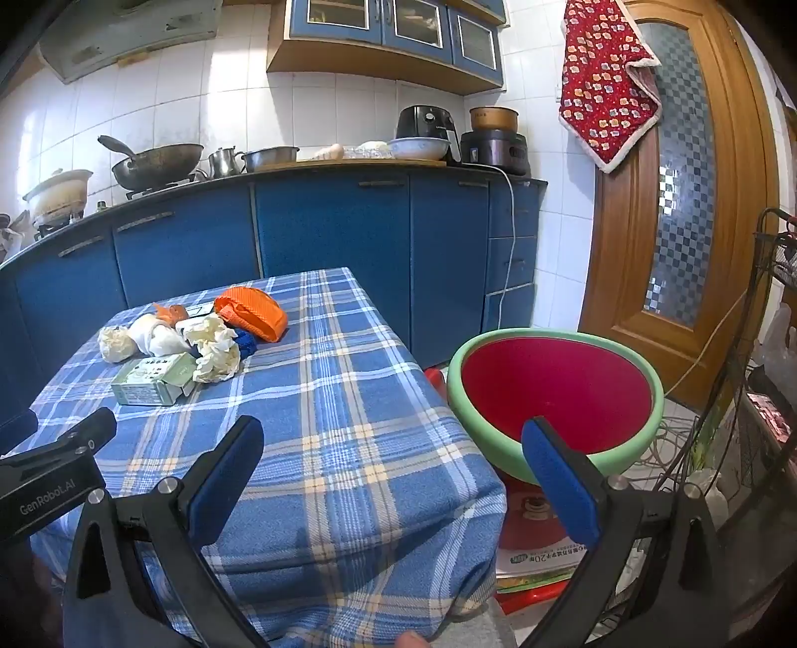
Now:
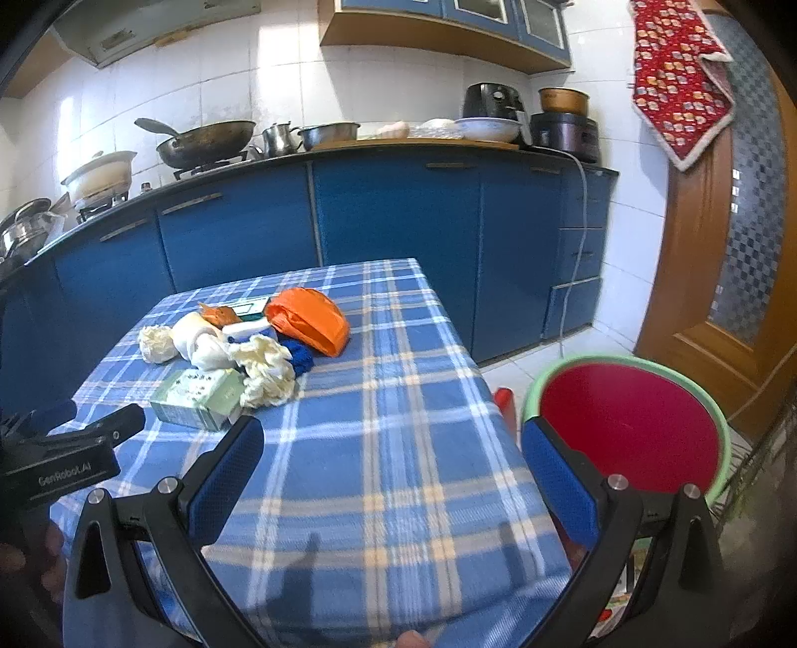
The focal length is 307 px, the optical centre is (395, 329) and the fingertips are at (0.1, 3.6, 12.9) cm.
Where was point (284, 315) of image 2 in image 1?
[230, 306]
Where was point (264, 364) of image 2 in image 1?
[213, 341]
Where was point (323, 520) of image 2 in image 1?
[266, 460]
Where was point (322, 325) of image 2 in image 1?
[263, 314]
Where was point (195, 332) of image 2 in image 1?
[151, 325]
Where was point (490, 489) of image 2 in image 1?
[415, 424]
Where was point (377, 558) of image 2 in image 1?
[315, 485]
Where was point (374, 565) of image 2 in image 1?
[313, 491]
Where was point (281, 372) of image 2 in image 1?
[228, 346]
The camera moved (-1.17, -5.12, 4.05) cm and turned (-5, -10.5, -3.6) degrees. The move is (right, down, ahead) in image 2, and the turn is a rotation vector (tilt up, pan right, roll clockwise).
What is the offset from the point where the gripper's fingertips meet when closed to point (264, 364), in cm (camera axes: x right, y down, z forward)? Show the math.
Match in image 1: (213, 341)
Lens distortion: large, but it has little effect on this depth
Corrected for the turn = (213, 341) rotated by (5, 10.5, 3.6) degrees = (282, 305)
Parallax in y = 305 - 364 = -59 px
Pixels from centre = 305 - 329 = -24 px
Depth = (focal length * move down - pixels from centre * move ahead) / parallax = (307 * (-5.12) - (-24) * 4.05) / (-59) = (-1571.84 - (-97.2)) / (-59) = -1474.64 / (-59) = 25.0 cm
Right of the camera: about -11.4 cm
Down from the camera: about 3.0 cm
Offset = (right, down, depth) - fingertips = (-11.4, 3.0, 25.0) - (0.1, 3.6, 12.9) = (-11.5, -0.6, 12.1) cm
If I closed now, would that point be between the fingertips? no
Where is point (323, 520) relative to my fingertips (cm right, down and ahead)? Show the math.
Match in image 1: (266, 460)
Lens distortion: too large to triangulate
Depth by eye: about 16.0 cm
Right of the camera: about -4.5 cm
Down from the camera: about 11.8 cm
Offset = (right, down, depth) - fingertips = (-4.5, 11.8, 16.0) - (0.1, 3.6, 12.9) = (-4.6, 8.2, 3.1) cm
If I closed now, would that point be between the fingertips? no
